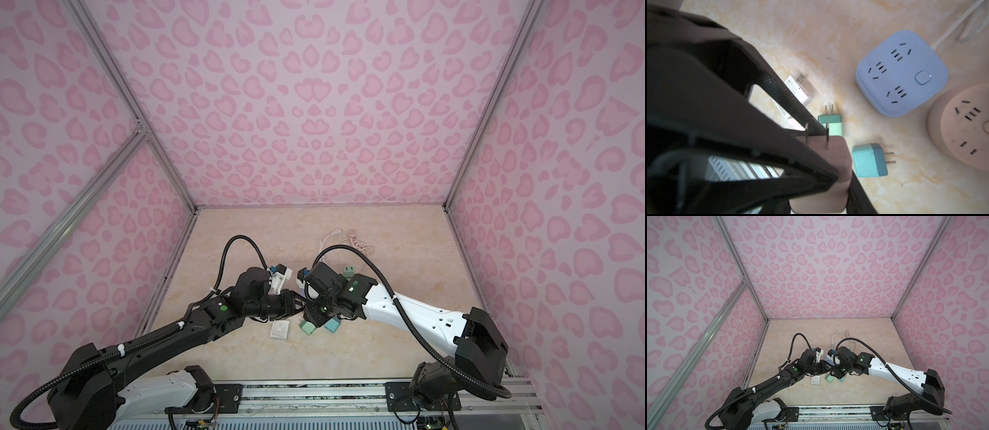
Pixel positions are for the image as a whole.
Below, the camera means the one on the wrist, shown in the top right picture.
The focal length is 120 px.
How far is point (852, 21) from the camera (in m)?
0.216
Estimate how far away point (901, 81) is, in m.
0.169
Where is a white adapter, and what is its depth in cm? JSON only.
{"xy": [798, 90], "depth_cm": 20.8}
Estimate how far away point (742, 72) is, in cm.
7.0
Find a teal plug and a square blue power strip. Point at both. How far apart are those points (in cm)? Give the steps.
Teal plug: pixel (869, 160), depth ≈ 18.3 cm
Square blue power strip: pixel (902, 74), depth ≈ 16.8 cm
Difference in the image plane ≈ 12.5 cm
Depth difference = 18.3 − 16.8 = 1.5 cm
Straight-line distance = √(difference in the image plane² + depth difference²) = √(12.5² + 1.5²) = 12.6 cm
